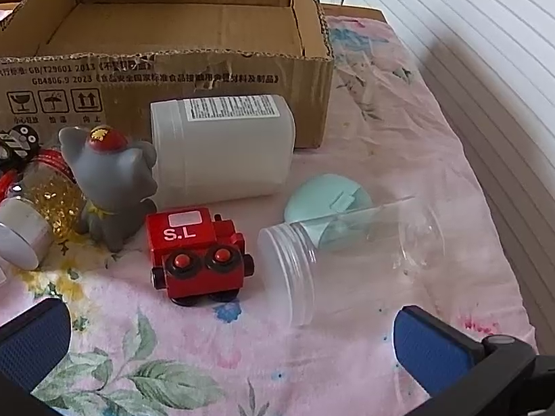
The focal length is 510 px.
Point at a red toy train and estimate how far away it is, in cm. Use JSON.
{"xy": [200, 256], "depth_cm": 26.2}
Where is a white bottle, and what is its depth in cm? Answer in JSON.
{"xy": [222, 145], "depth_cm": 29.1}
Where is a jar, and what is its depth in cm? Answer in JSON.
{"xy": [38, 212], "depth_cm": 26.7}
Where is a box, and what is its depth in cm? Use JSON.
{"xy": [109, 36], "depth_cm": 46.2}
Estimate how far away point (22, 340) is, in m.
0.103
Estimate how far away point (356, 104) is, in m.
0.409
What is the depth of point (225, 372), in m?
0.242
